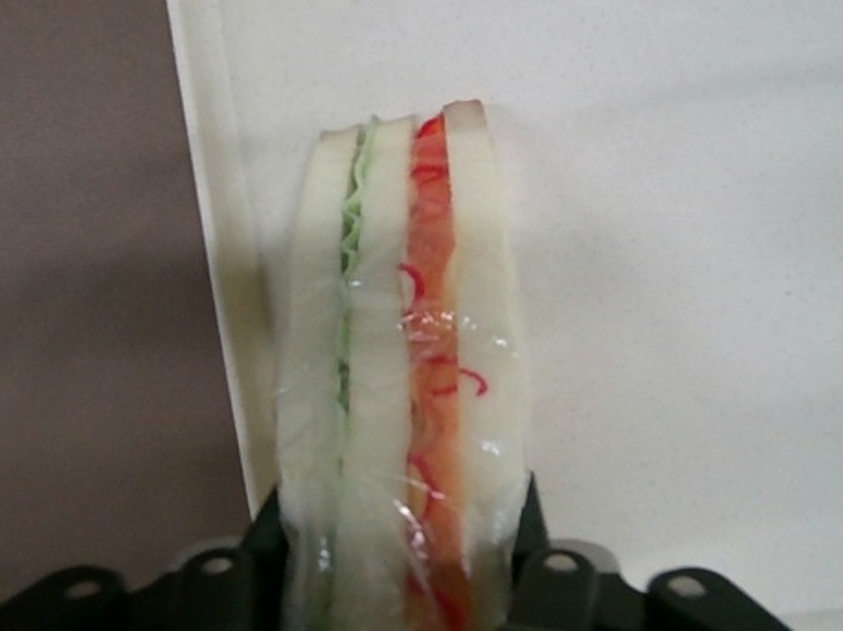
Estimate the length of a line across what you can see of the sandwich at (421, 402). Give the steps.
Physical span ≈ 4.8 cm
Endpoints: (278, 402), (526, 402)
Apparent span = 526 − 278 = 248 px
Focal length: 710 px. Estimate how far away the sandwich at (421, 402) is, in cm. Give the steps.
Distance from the camera = focal length × physical span / apparent span = 710 × 4.8 / 248 = 13.7 cm
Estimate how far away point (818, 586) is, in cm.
22.3
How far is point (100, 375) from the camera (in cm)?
21.4
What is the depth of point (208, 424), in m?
0.22
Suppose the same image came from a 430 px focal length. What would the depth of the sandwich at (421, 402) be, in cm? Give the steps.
Distance from the camera = focal length × physical span / apparent span = 430 × 4.8 / 248 = 8.3 cm
